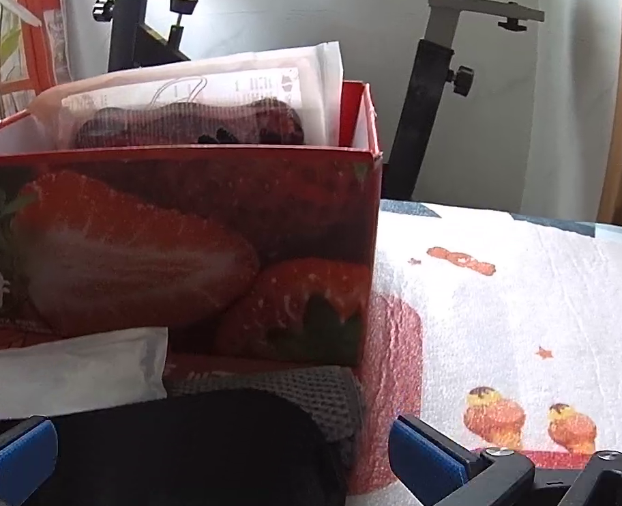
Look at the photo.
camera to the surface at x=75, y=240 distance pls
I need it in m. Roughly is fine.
Roughly 0.27 m from the viewpoint.

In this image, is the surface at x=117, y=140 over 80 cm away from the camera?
Nope.

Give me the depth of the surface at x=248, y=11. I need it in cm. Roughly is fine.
Somewhere near 110 cm.

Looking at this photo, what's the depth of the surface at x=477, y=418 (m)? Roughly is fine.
Its depth is about 0.26 m.

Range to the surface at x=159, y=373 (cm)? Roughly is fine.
I'd estimate 22 cm.

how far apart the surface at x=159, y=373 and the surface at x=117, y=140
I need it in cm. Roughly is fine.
I get 26 cm.

